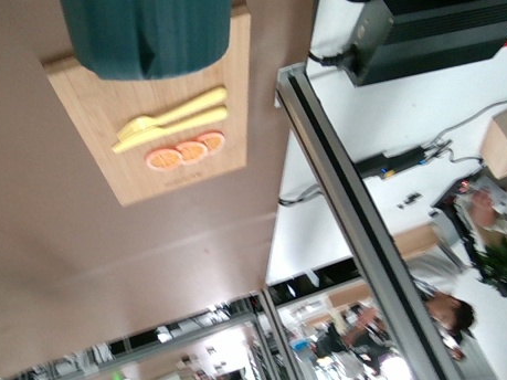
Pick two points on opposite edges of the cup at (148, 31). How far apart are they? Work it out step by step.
Physical size ≈ 7.0 cm
Endpoints: (67, 31), (229, 31)
Apparent size = 229 - 67 = 162 px
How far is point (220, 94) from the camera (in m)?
0.581
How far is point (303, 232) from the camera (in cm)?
131.0
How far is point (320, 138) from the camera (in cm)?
57.7
